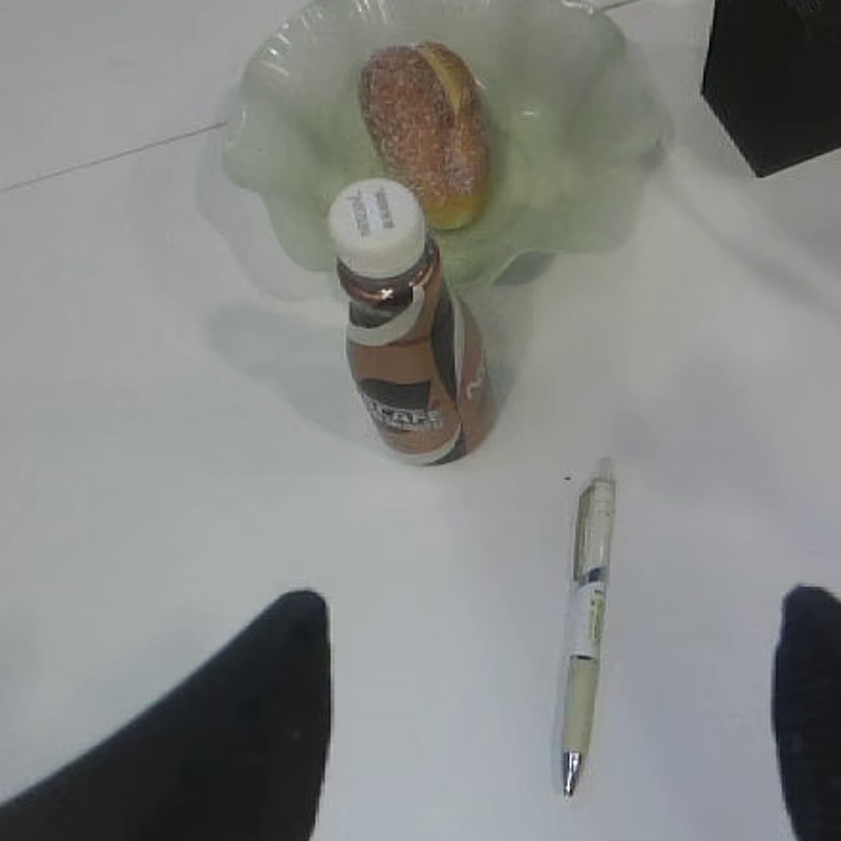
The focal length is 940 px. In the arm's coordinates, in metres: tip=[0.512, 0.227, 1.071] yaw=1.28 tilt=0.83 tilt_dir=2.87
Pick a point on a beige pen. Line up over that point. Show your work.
Beige pen: at (582, 625)
Where the gripper would land: (551, 807)
Error right in the image ≈ 0.013 m
Error up in the image ≈ 0.072 m
Image right, in the arm's axes = (cos(yaw), sin(yaw)) = (cos(1.28), sin(1.28)) = (0.287, 0.958)
Image up, in the arm's axes = (-sin(yaw), cos(yaw)) = (-0.958, 0.287)
Move = error right * image right + error up * image up = 0.013 * (0.287, 0.958) + 0.072 * (-0.958, 0.287) = (-0.065, 0.033) m
Target = tip + move = (0.512, 0.227) + (-0.065, 0.033) = (0.447, 0.260) m
Distance to move = sqrt((-0.065)^2 + 0.033^2) = 0.073 m
Lined up before moving (within 0.02 m)? 0.073 >= 0.02, so no
